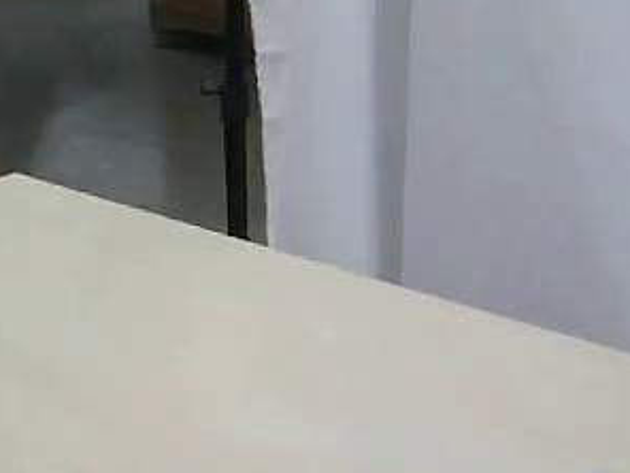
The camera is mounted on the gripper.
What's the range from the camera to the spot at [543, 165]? approx. 860 mm
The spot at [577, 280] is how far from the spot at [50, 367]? approx. 538 mm
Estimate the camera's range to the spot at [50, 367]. approx. 437 mm
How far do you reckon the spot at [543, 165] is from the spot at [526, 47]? approx. 92 mm
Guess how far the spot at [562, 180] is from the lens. approx. 855 mm
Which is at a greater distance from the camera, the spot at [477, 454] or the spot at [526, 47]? the spot at [526, 47]
